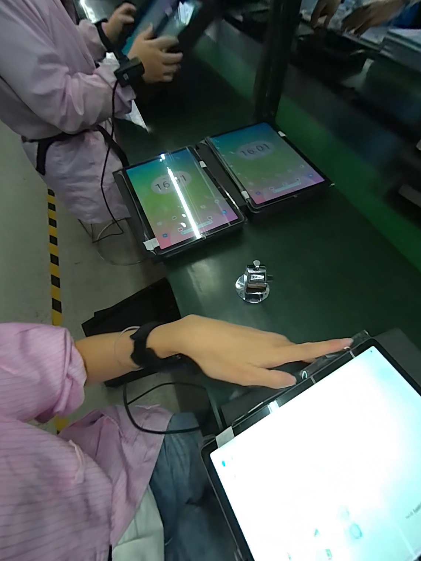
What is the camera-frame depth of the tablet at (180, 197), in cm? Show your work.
Edges: (142, 243), (236, 204)
Physical size parallel to the image plane ≈ 20.1 cm
Apparent size = √((236 − 142)² + (243 − 204)²) = 102 px
Focal length ≈ 230 px
Distance = focal length × physical size ÷ apparent size = 230 × 20.1 ÷ 102 = 45.3 cm
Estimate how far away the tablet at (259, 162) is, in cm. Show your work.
Edges: (204, 141), (330, 184)
Physical size parallel to the image plane ≈ 28.4 cm
Apparent size = √((330 − 204)² + (184 − 141)²) = 133 px
Distance = focal length × physical size ÷ apparent size = 230 × 28.4 ÷ 133 = 49.1 cm
